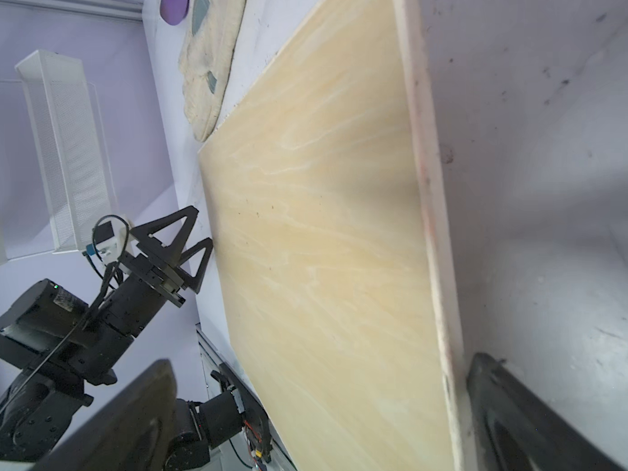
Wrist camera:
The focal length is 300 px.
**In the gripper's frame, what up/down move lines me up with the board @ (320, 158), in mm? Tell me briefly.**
The gripper should go 34 millimeters up.

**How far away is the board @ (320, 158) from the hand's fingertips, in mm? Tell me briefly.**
Measured from the fingertips, the board @ (320, 158) is 98 millimeters away.

